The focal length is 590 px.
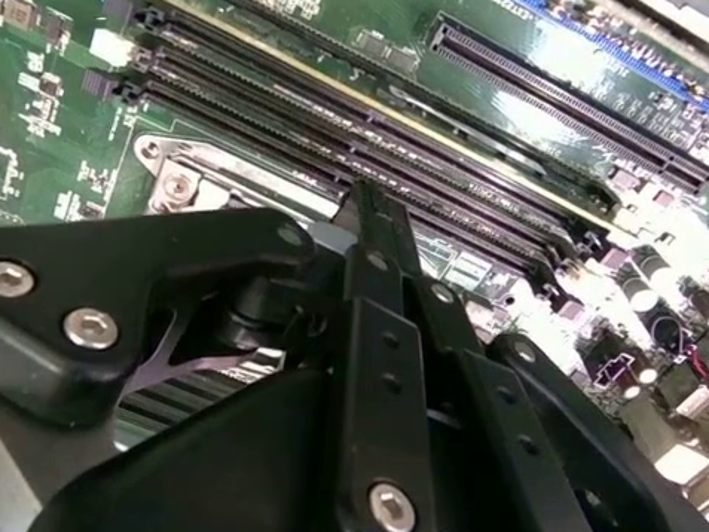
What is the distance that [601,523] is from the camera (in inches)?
3.94

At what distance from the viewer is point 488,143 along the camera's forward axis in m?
0.17

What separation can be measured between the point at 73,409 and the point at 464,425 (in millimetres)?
57

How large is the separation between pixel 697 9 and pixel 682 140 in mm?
94

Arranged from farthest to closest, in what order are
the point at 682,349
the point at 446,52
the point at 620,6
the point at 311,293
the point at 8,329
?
1. the point at 682,349
2. the point at 446,52
3. the point at 311,293
4. the point at 620,6
5. the point at 8,329

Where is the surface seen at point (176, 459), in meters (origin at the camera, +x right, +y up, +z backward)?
(-0.020, -0.022, -0.066)

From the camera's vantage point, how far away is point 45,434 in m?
0.07

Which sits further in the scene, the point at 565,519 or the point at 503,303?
the point at 503,303

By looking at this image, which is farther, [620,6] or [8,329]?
[620,6]

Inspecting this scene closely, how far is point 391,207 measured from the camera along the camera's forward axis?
153mm

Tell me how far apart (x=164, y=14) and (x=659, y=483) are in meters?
0.15

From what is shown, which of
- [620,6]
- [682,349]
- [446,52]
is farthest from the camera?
[682,349]

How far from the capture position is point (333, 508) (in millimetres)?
63

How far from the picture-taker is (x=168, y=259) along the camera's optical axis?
0.299 ft

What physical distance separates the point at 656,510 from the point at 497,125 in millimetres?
109

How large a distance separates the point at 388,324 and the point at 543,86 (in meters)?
0.09

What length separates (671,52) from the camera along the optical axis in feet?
0.31

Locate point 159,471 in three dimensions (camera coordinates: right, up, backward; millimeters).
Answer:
(-21, -23, -64)

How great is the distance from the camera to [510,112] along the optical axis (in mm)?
168

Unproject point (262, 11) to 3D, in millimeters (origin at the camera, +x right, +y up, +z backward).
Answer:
(-24, 66, -150)

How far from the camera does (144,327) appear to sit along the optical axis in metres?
0.08

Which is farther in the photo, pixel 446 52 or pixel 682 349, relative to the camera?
pixel 682 349

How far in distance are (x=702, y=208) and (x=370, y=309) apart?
136 millimetres
